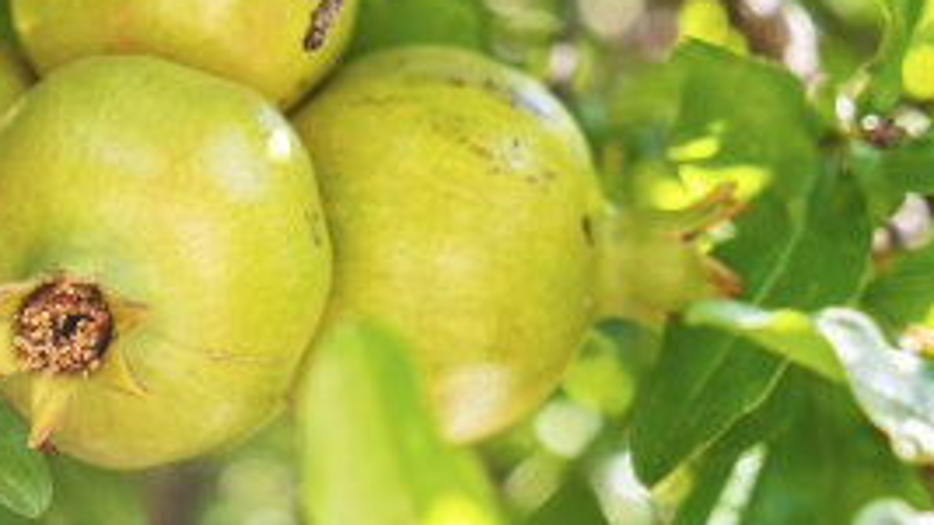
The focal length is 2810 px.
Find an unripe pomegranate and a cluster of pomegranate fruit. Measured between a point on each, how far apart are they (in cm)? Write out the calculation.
Unripe pomegranate: pixel (480, 229), depth ≈ 46.9 cm
Cluster of pomegranate fruit: pixel (131, 43), depth ≈ 48.2 cm
Gap in the image plane ≈ 6.6 cm
Depth gap = 48.2 - 46.9 = 1.3 cm
Distance = √(gap in the image plane² + depth gap²) = √(6.6² + 1.3²) = 6.7 cm
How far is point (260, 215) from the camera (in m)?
0.449
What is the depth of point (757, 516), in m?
0.452
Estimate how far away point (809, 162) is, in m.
0.468
